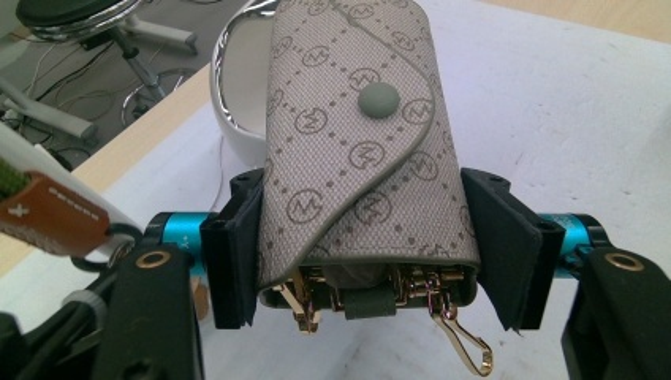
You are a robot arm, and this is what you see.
the surface at (x=179, y=155) distance from viewpoint: 11.7in.
camera depth of the surface at (x=187, y=116): 13.2in.
camera range to the surface at (x=166, y=257): 2.7in.
the surface at (x=451, y=73) z distance from camera: 12.1in.
depth to the surface at (x=147, y=103): 48.8in.
range to the surface at (x=462, y=35): 13.1in.
estimated 3D distance, the surface at (x=166, y=257) to the surface at (x=462, y=35): 13.7in.
the surface at (x=132, y=83) depth: 56.0in.
